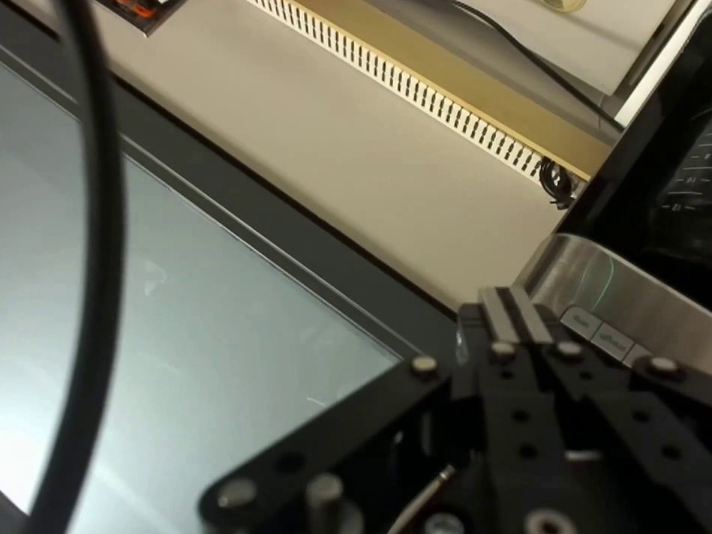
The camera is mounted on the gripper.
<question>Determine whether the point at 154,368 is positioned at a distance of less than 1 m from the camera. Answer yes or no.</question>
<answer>Yes</answer>
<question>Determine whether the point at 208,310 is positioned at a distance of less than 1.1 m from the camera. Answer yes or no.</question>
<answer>Yes</answer>
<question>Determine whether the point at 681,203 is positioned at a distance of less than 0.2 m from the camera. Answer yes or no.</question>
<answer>No</answer>
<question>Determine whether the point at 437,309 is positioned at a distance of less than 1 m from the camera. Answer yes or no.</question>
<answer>Yes</answer>
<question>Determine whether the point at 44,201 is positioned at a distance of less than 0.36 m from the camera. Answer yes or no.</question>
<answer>No</answer>
